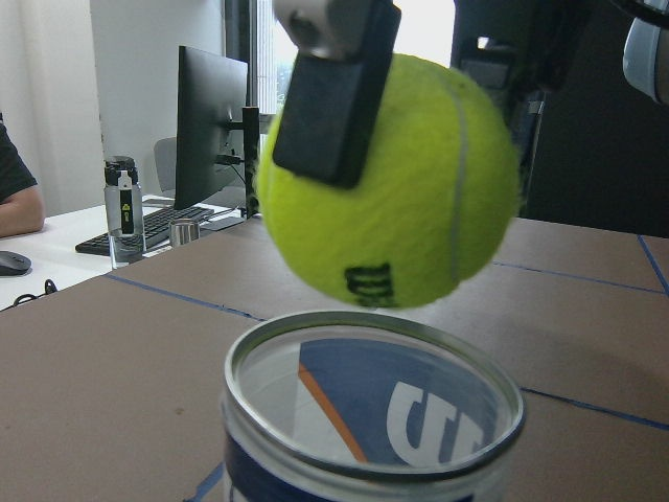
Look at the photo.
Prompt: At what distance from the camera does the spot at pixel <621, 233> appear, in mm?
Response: 1130 millimeters

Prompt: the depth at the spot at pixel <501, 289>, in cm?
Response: 76.3 centimeters

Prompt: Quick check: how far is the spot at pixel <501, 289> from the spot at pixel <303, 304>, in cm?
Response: 31.8 centimeters

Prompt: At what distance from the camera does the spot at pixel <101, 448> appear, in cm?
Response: 38.9 centimeters

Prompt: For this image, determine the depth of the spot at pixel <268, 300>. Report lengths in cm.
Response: 67.6 centimeters

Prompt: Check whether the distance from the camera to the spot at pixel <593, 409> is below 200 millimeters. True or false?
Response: false

